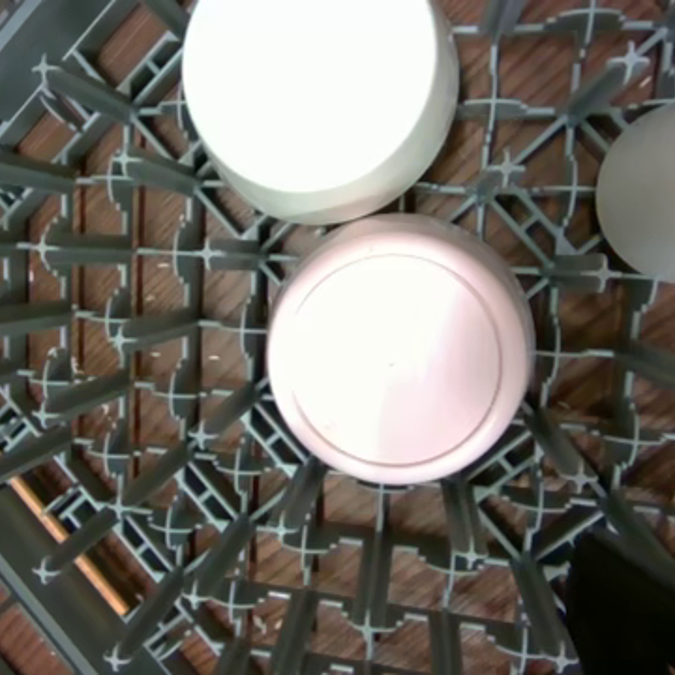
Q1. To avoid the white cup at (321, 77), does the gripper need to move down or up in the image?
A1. down

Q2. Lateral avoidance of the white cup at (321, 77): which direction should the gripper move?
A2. left

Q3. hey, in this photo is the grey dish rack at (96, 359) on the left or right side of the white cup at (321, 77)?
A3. left

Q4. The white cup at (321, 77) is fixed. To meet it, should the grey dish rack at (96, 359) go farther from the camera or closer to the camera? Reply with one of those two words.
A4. closer

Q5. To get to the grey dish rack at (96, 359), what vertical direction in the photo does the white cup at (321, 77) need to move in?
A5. down

